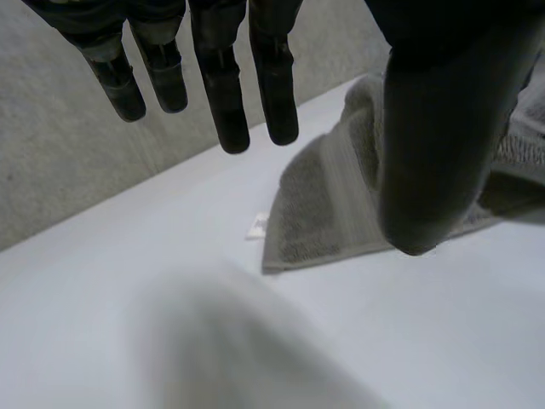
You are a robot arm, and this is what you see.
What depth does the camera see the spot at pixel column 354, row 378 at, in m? 0.174
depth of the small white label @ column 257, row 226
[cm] 34.8
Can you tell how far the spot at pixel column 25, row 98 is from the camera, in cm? 51.6
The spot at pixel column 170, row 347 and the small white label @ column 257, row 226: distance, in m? 0.150
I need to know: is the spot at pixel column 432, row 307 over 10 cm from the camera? Yes
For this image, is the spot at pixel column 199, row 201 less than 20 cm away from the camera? No
